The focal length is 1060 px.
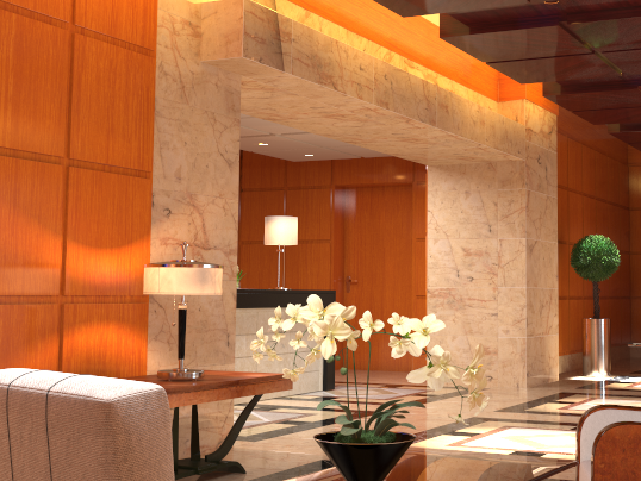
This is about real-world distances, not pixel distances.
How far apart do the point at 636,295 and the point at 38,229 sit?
47.8 feet

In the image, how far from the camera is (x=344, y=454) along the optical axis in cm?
333

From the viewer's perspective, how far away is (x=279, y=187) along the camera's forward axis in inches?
628

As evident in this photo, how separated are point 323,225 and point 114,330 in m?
9.01

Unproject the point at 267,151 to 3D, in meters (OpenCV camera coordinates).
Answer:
(-0.68, -1.16, 13.76)

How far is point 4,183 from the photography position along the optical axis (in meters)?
5.85

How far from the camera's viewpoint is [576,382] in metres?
13.3

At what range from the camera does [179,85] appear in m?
7.28

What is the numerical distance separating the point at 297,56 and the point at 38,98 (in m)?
2.42

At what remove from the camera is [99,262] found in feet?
21.4

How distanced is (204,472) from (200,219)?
6.38 ft

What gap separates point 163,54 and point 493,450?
3.61 meters

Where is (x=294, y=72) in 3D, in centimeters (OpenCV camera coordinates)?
(-19, -127, 793)

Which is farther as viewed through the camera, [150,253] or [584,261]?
[584,261]

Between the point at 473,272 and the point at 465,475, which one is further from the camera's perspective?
the point at 473,272

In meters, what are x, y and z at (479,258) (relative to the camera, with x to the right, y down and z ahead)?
(1.96, 0.23, 12.89)

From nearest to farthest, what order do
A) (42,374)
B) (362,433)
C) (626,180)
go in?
(42,374) → (362,433) → (626,180)

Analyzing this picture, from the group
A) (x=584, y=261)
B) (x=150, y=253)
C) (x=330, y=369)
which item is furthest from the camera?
(x=584, y=261)

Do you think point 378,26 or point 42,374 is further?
point 378,26

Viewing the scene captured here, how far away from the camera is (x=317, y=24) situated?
8.96 metres

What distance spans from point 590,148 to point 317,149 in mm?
5386

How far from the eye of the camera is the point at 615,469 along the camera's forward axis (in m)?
4.20

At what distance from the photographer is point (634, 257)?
18.7 m
